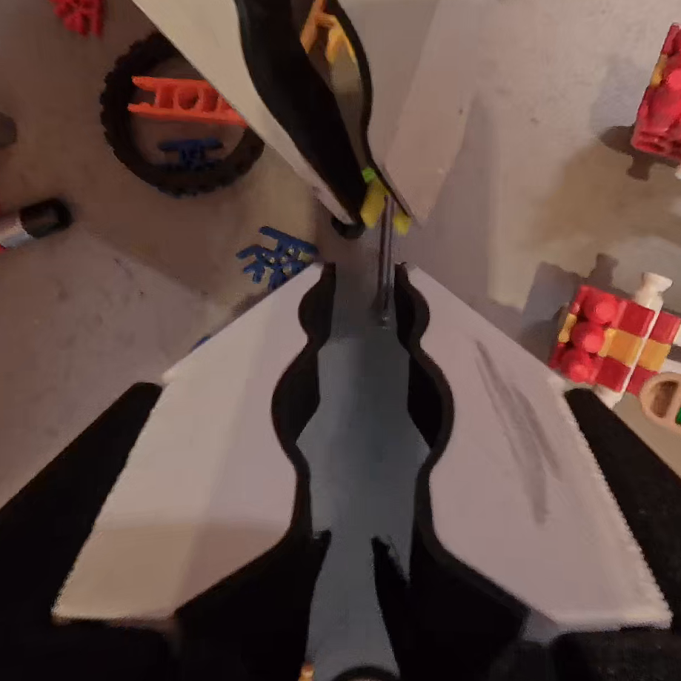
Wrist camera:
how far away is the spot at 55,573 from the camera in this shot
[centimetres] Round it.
7 centimetres.

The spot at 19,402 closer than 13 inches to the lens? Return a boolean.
true

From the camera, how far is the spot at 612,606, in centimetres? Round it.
Roughly 6 centimetres.

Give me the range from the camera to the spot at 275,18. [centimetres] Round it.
It's about 10 centimetres away.

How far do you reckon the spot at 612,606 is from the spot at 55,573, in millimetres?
The distance is about 62 millimetres.

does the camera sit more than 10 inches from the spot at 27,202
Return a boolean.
false

